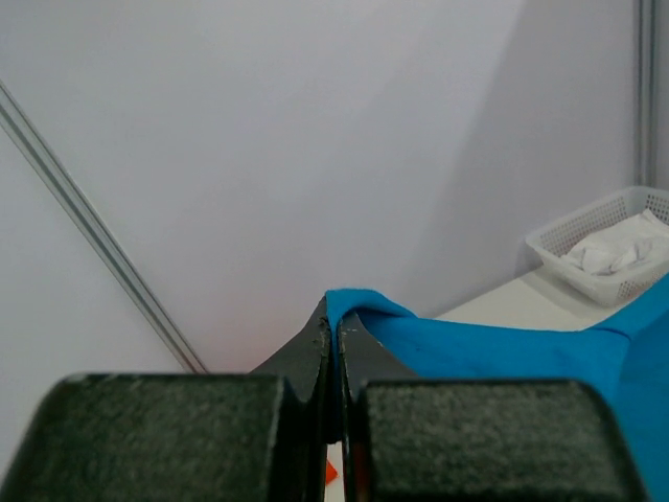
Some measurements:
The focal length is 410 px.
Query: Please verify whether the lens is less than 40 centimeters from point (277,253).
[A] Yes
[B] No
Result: [B] No
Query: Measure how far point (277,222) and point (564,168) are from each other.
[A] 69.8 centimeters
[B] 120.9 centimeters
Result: [A] 69.8 centimeters
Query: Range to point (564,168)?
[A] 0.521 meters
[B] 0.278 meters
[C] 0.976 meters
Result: [C] 0.976 meters
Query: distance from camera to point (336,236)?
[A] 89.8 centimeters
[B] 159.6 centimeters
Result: [A] 89.8 centimeters
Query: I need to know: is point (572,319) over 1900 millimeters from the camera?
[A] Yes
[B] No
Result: [B] No
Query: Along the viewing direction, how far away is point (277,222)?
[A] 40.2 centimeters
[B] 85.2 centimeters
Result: [B] 85.2 centimeters
